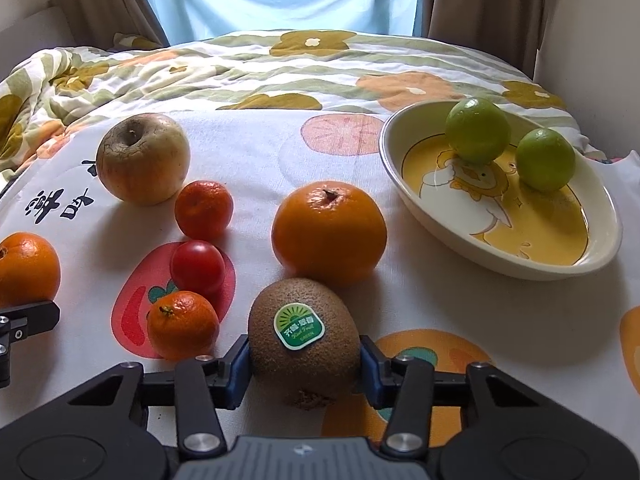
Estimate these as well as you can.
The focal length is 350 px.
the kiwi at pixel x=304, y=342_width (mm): 40
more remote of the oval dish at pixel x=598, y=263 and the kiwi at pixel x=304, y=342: oval dish
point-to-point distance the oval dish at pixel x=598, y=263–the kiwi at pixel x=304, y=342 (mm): 178
